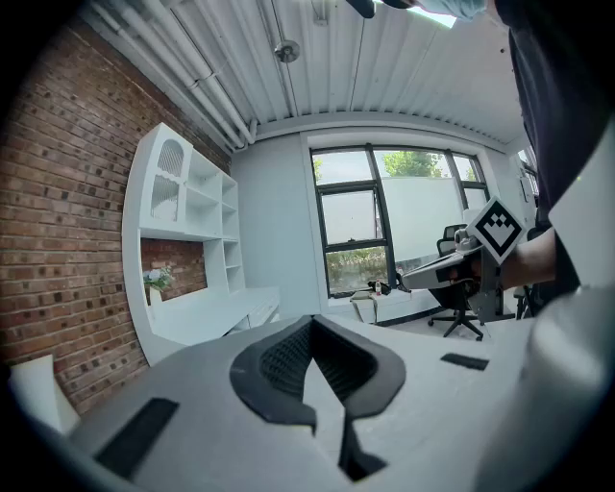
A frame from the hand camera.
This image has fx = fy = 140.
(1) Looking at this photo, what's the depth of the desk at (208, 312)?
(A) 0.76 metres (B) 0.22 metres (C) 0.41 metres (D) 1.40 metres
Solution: (A) 0.76 metres
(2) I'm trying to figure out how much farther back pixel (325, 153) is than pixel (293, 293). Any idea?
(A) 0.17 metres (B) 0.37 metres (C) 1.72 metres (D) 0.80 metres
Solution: (B) 0.37 metres
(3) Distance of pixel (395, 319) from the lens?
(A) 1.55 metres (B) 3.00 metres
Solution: (A) 1.55 metres
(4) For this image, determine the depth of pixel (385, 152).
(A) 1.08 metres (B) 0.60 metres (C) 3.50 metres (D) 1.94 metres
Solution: (D) 1.94 metres
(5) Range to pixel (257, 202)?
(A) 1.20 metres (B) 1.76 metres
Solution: (B) 1.76 metres
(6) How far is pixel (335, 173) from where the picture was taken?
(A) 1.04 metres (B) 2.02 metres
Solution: (B) 2.02 metres
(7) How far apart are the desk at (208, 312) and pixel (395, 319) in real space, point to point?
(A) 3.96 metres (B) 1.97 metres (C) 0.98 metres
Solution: (B) 1.97 metres
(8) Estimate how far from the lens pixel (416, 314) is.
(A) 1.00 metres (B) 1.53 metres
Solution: (B) 1.53 metres
